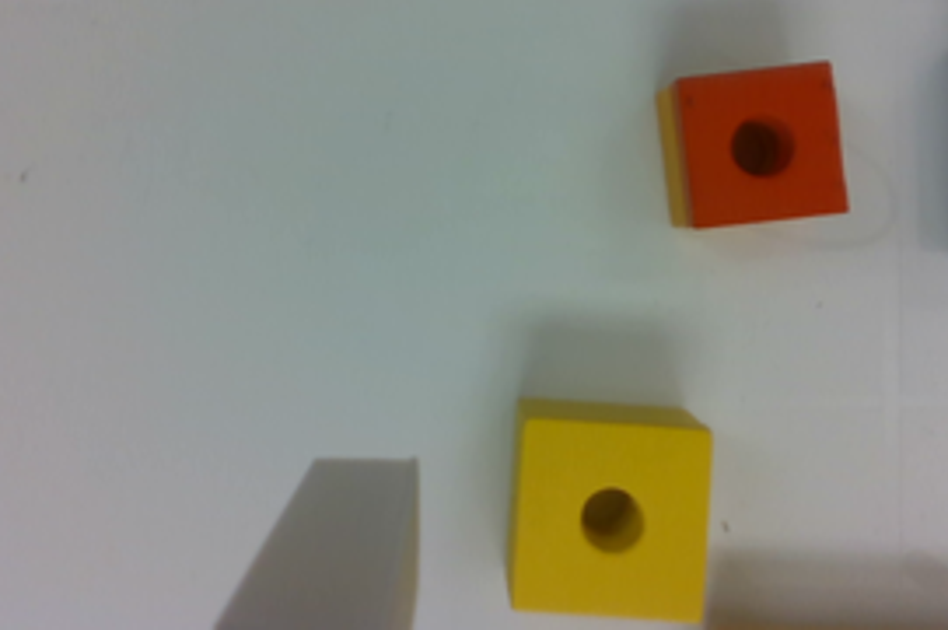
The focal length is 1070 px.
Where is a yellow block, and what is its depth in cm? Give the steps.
Pixel: (610, 509)
Edge pixels: (516, 504), (705, 516)
Size in the image = sqrt((705 - 516)^2 + (516 - 504)^2) = 189 px
True size: about 4.9 cm
Depth = focal length * true size / size in the image = 1070 * 4.9 / 189 = 27.7 cm
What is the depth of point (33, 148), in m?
0.306
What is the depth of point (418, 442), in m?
0.307
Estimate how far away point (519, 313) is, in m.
0.307
